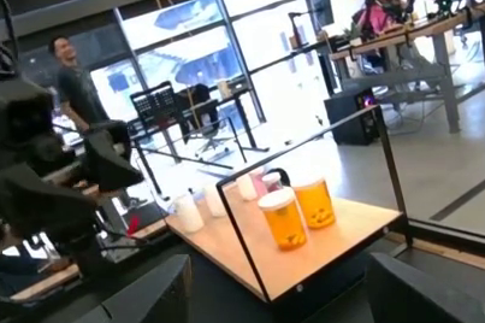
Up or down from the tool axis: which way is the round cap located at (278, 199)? down
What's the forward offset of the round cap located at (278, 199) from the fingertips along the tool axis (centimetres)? 35.7
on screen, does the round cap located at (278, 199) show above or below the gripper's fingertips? above
